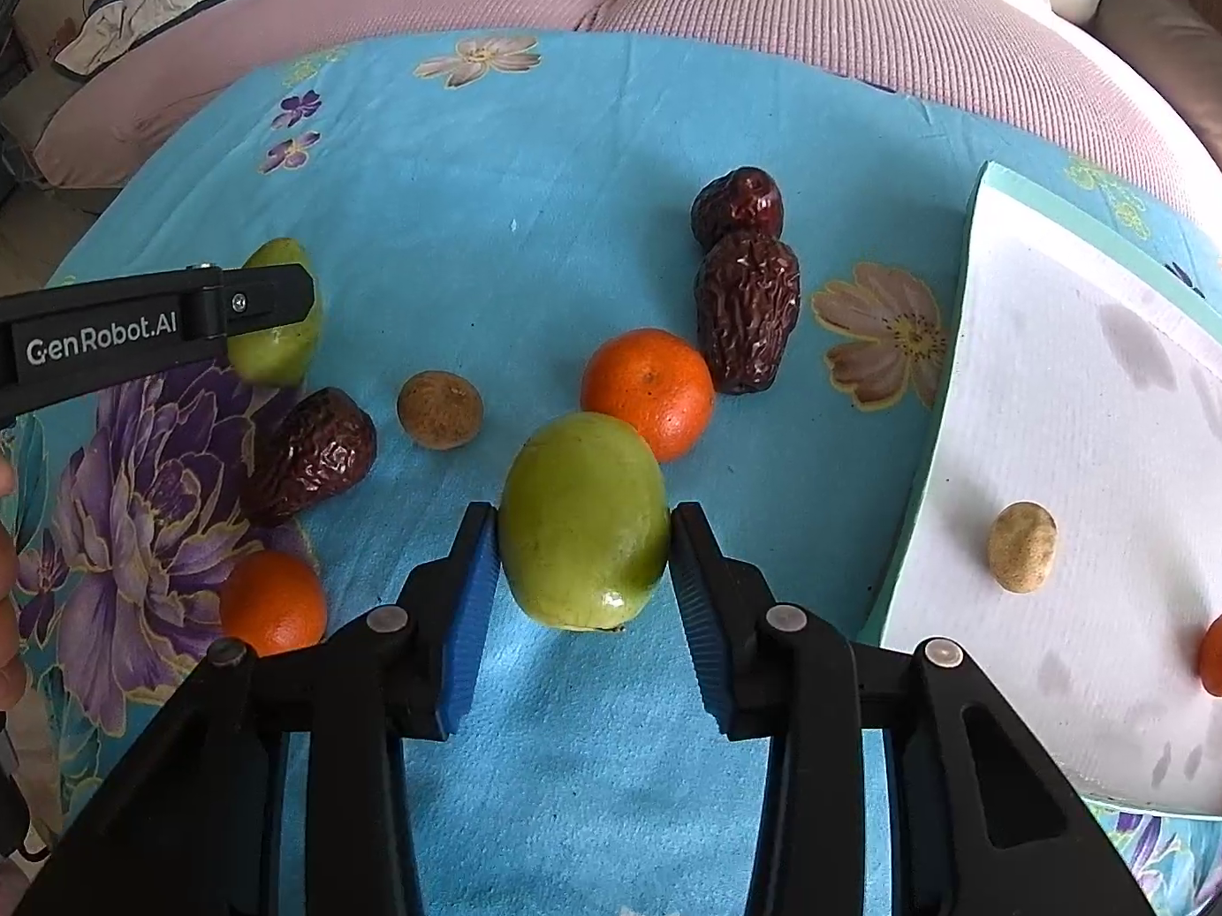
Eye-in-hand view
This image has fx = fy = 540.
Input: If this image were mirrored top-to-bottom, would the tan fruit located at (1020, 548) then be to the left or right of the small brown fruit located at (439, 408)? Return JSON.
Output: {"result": "right"}
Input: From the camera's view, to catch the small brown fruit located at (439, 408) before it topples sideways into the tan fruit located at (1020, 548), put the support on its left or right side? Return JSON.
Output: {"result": "right"}
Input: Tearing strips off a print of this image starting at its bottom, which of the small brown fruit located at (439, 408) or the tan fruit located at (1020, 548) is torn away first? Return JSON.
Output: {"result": "the tan fruit"}
